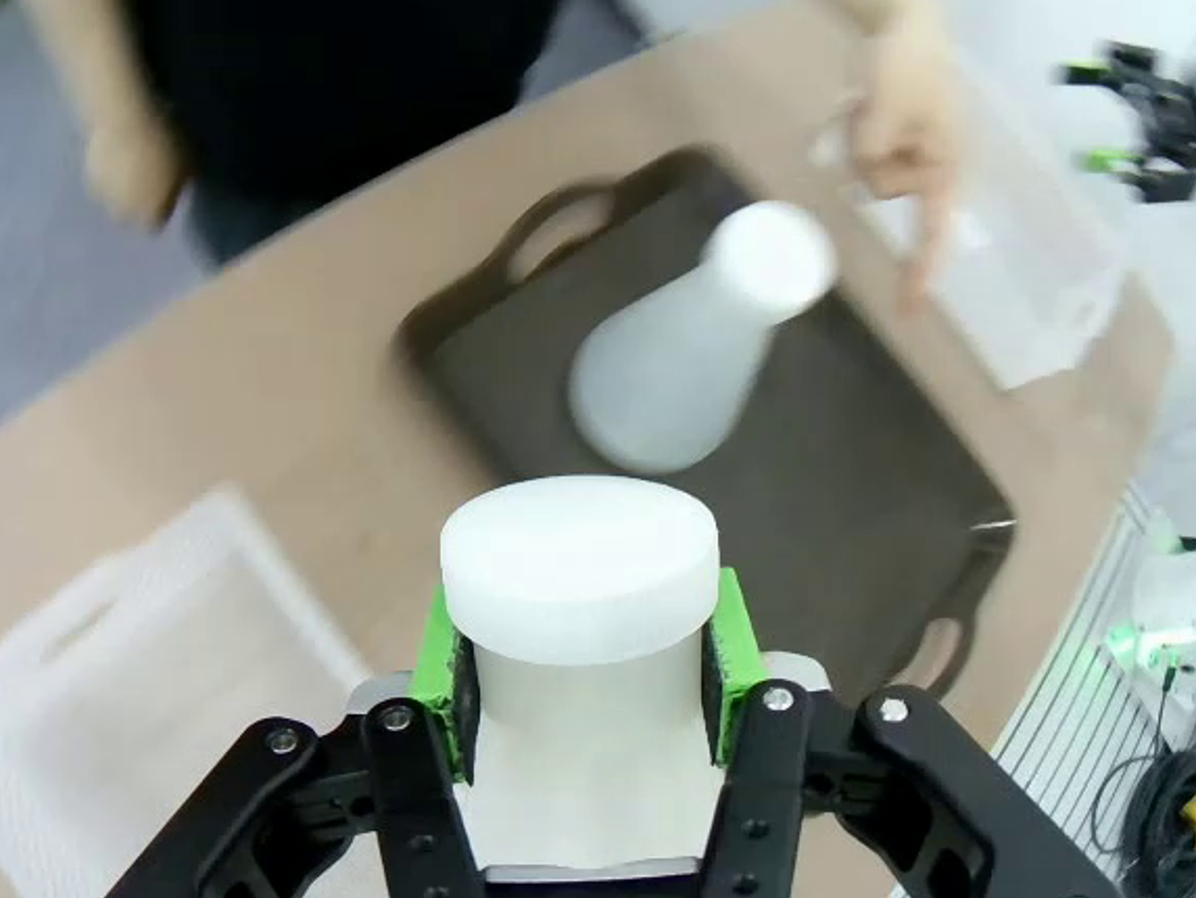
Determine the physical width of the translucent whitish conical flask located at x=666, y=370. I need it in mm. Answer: approximately 71 mm
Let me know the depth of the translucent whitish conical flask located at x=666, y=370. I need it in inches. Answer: approximately 15.2 in
